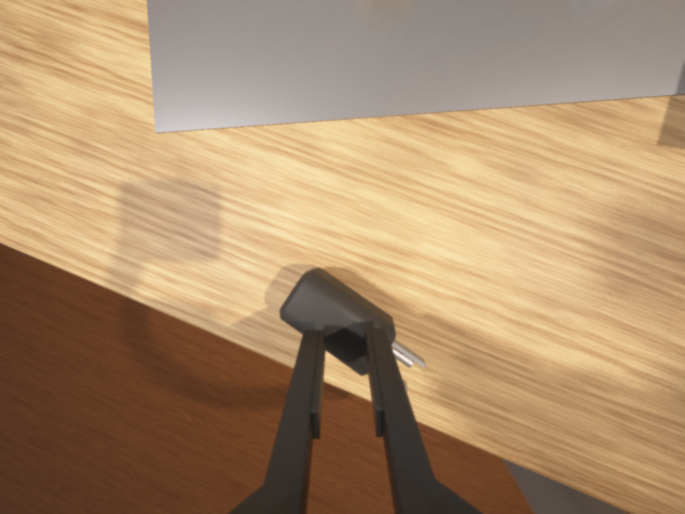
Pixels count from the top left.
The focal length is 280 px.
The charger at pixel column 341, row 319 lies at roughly 111 mm from the camera.
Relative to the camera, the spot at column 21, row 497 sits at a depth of 1312 mm.
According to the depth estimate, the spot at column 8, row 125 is 153 mm from the camera.
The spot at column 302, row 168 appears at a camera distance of 138 mm.
